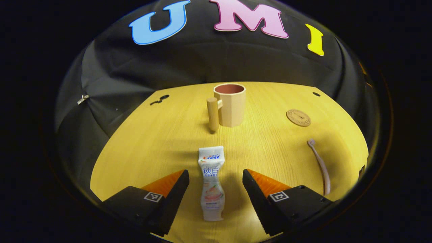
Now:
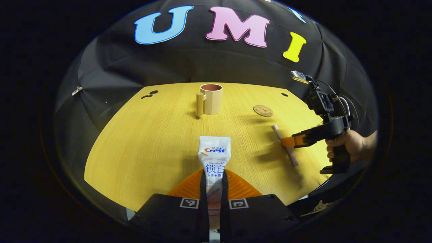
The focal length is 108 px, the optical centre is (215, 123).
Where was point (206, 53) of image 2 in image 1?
[220, 48]
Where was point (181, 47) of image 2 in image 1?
[190, 45]
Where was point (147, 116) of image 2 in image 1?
[155, 125]
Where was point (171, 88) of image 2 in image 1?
[186, 91]
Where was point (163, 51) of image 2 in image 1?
[172, 51]
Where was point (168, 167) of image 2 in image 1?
hidden
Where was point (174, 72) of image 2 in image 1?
[188, 72]
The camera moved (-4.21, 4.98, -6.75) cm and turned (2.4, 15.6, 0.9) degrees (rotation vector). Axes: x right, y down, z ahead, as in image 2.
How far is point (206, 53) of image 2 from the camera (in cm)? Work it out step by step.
Same point in image 1: (220, 48)
Lens distortion: too large to triangulate
Estimated depth ≈ 44.4 cm
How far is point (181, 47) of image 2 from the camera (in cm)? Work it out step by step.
Same point in image 1: (190, 45)
Lens distortion: too large to triangulate
Estimated depth ≈ 39.7 cm
